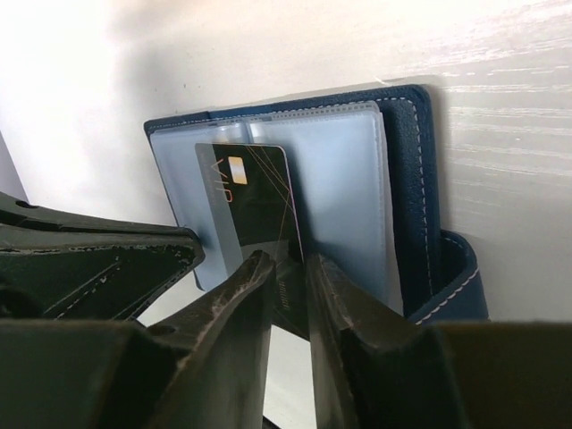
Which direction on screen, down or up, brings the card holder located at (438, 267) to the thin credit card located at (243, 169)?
up

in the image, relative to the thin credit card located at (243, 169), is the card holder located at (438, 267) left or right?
right

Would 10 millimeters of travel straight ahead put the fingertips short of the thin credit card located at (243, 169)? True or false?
true

